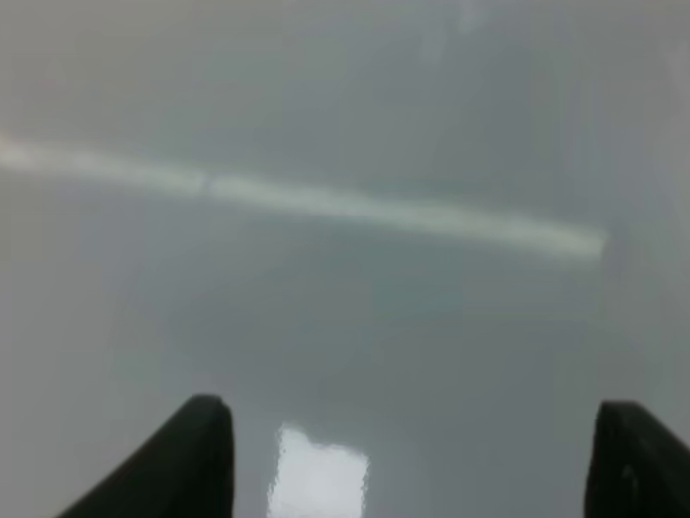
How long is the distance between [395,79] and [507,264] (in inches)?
2.50

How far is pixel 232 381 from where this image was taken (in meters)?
0.260

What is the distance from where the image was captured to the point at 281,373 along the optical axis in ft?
0.849

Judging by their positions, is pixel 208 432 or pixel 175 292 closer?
pixel 208 432

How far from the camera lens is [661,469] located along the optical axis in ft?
0.320

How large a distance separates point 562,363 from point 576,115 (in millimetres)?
73

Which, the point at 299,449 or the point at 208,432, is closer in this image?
the point at 208,432

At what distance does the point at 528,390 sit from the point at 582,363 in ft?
0.058

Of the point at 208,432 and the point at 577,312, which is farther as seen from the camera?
the point at 577,312

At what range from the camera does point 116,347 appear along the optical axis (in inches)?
10.32

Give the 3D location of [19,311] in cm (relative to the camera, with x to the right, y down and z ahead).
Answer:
(-9.8, 1.6, 26.4)

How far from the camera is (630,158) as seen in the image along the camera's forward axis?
24.6 centimetres

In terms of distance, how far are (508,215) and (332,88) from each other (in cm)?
6.4

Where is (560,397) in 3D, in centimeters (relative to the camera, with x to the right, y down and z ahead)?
(6.4, 4.1, 25.2)

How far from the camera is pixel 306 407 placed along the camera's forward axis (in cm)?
25.9

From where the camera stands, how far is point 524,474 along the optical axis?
0.839 feet

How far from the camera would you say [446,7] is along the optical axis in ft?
0.805

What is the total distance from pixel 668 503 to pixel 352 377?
16.9 cm

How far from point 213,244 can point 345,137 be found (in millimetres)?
51

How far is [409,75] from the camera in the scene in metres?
0.248

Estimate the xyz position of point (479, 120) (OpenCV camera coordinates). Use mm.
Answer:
(39, -40, 248)
